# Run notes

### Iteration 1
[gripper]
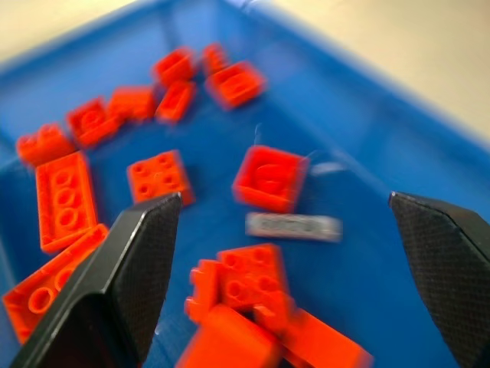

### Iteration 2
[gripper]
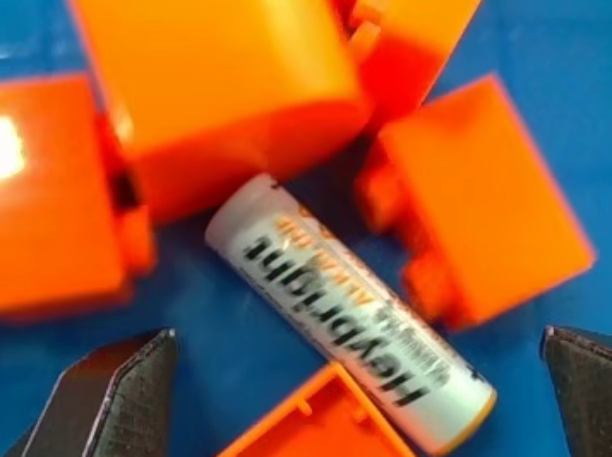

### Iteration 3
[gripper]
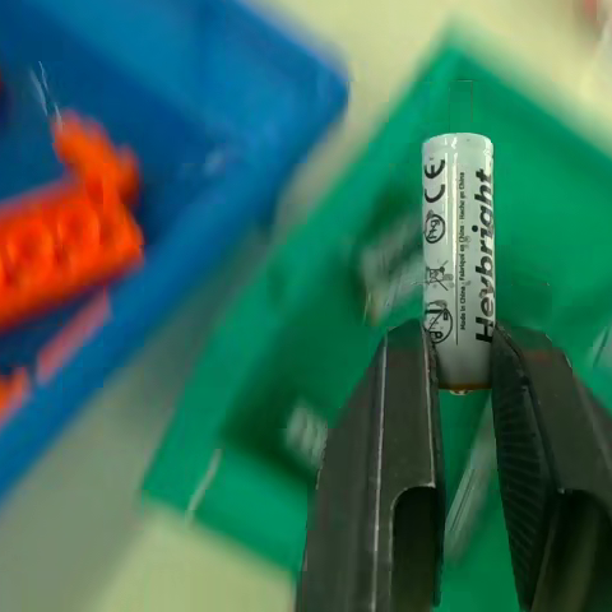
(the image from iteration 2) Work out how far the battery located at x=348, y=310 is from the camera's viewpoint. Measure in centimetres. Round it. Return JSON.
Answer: {"estimate_cm": 11}
